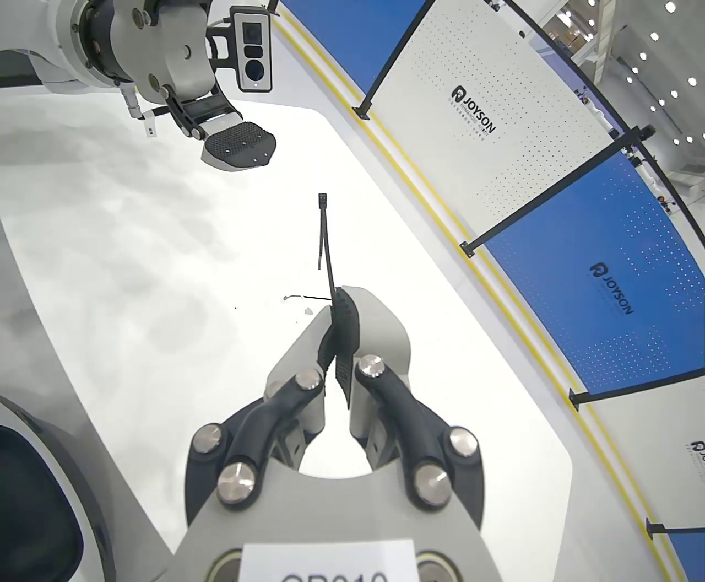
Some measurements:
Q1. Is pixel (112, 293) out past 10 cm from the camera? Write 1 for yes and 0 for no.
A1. 1

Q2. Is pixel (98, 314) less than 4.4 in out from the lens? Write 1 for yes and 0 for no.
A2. 0

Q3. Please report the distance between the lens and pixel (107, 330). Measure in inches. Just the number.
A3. 9.4

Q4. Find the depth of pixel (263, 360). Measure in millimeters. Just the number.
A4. 302

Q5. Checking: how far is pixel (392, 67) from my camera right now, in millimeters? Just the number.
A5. 2008

